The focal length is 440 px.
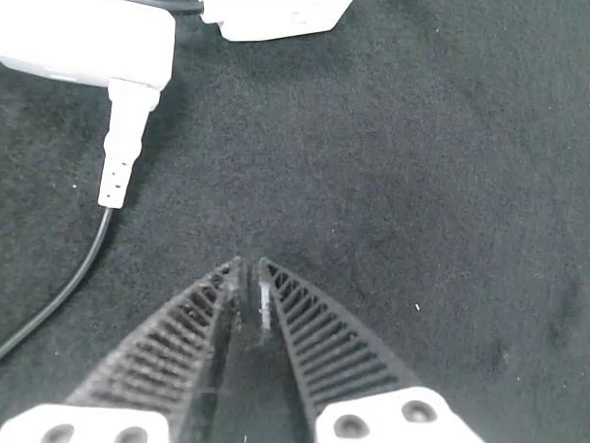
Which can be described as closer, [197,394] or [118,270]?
[197,394]

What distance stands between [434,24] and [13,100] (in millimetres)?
172

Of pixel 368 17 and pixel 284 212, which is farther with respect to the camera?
pixel 368 17

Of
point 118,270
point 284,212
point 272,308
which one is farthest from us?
point 284,212

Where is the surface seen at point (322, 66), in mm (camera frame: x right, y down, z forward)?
(11, -62, 176)

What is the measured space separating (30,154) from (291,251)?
0.298ft

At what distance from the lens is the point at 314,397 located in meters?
0.09

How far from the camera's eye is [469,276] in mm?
195

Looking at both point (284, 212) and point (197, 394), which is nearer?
point (197, 394)

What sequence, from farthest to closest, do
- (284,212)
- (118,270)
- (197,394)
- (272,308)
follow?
(284,212)
(118,270)
(272,308)
(197,394)

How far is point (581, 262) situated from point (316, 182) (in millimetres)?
149

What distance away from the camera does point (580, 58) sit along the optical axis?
240 millimetres

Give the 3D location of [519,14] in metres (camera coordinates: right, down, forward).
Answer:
(0.113, -0.105, 0.224)

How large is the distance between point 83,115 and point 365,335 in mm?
111

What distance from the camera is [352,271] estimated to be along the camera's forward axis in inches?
6.82

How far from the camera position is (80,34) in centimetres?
11.4

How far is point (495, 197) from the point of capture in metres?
0.21

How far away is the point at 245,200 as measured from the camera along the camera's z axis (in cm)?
15.9

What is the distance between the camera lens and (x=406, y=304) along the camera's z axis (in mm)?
181

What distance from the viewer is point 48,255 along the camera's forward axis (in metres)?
0.13

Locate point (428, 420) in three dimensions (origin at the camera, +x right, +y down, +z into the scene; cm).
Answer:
(2.4, 3.5, 8.0)

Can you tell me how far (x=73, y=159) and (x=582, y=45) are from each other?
26.1 centimetres

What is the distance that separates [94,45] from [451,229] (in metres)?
0.15
